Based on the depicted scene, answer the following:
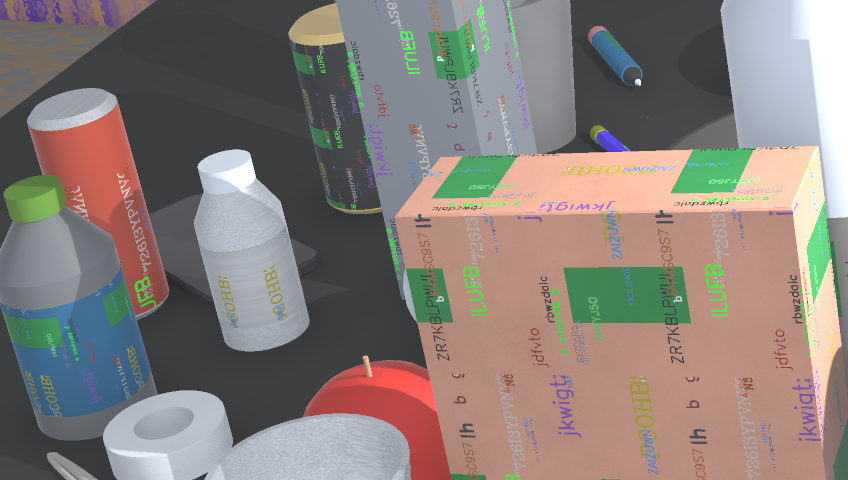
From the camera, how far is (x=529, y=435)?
0.83m

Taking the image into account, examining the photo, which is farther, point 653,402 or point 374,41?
point 374,41

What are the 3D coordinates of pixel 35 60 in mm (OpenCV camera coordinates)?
(-903, -417, 4713)

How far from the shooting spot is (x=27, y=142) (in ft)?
4.97

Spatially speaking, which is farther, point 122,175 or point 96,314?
point 122,175

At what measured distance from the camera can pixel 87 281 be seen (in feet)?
3.46

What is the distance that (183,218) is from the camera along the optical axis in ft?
4.30

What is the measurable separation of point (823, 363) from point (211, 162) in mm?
436

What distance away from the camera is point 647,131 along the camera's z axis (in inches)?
51.75

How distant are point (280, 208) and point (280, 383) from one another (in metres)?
0.10

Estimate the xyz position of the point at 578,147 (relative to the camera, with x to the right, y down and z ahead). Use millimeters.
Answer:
(100, -60, 1313)

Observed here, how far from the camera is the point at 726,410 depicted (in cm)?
79.6

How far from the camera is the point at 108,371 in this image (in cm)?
107.7

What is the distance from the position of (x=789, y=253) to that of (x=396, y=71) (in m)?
0.38

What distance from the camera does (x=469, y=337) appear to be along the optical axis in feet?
2.69

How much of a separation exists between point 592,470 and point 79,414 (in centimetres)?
35.5

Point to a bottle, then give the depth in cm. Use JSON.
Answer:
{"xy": [69, 314], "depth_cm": 105.7}

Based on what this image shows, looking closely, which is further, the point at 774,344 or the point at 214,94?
the point at 214,94
